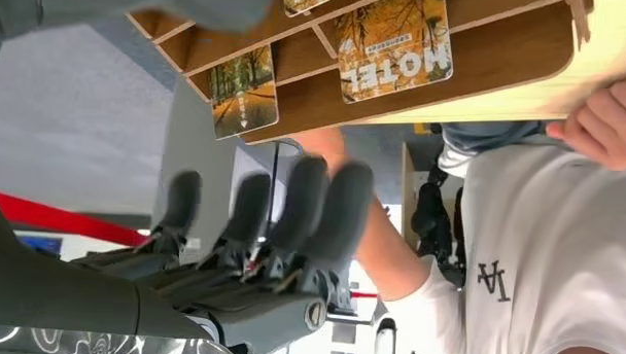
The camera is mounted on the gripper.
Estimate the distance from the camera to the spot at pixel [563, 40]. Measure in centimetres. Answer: 18 cm
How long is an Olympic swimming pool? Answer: 50 metres.
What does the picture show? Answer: An upside-down view of a robotic hand near a wooden rack of picture cards, with a person in a white shirt beside it.
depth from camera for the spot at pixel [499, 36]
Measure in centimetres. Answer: 20 cm
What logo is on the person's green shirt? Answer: The shirt is white; its logo reads LA.
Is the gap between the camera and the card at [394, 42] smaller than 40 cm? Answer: Yes
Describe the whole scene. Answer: The view is upside down and shows a dark robotic hand with blurred fingers near a wooden rack holding cards with autumn tree pictures. A person in a white T-shirt is by the rack, with a hand resting at its edge. An indoor space with grey surfaces and a red stripe is in the background.
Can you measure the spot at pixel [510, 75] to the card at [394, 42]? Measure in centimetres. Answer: 5 cm
